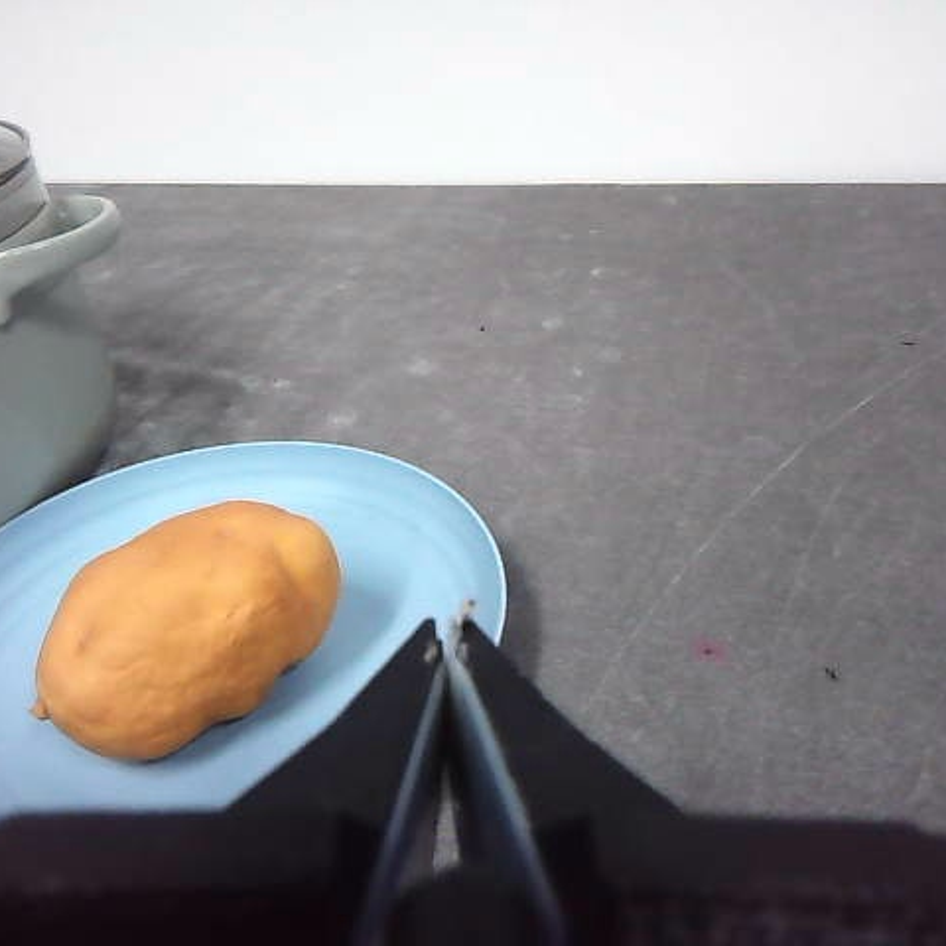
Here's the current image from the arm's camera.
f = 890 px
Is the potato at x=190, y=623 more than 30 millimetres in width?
yes
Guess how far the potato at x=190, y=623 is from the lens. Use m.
The depth is 0.248 metres.
